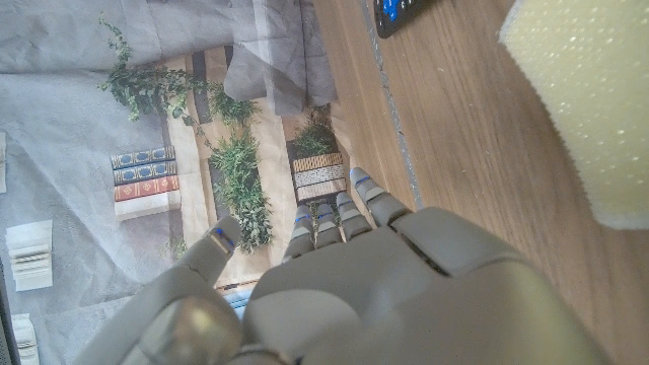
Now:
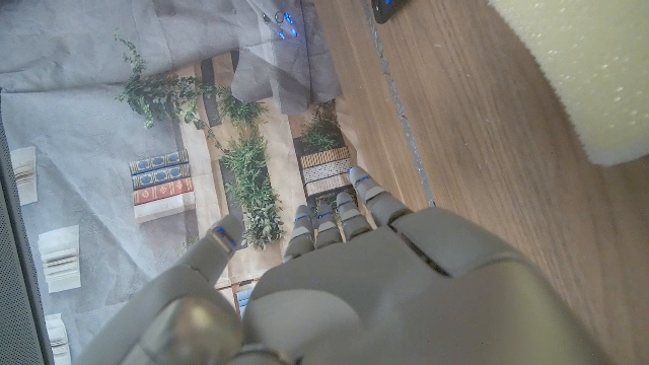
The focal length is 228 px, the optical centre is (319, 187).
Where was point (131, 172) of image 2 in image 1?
[112, 167]
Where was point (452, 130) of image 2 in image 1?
[450, 155]
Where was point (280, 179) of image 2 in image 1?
[271, 182]
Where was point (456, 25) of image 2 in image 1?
[462, 53]
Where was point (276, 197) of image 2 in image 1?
[266, 200]
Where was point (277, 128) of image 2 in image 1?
[270, 129]
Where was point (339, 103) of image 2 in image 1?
[334, 108]
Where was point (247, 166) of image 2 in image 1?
[238, 167]
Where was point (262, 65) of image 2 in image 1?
[256, 63]
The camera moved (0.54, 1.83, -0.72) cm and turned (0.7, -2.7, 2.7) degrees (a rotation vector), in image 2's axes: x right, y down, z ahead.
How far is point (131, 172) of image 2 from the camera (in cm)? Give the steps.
In image 1: (112, 167)
Lens distortion: small
Corrected for the turn = (112, 167) rotated by (-0.7, 2.7, -2.7) degrees = (130, 180)
Parallax in y = 180 - 172 = 8 px, too small to triangulate
Depth by eye: about 54.1 cm
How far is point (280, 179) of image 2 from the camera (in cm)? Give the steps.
In image 1: (271, 182)
Lens distortion: small
Corrected for the turn = (271, 182) rotated by (-0.7, 2.7, -2.7) degrees = (282, 187)
Parallax in y = 187 - 179 = 8 px, too small to triangulate
Depth by eye: about 53.6 cm
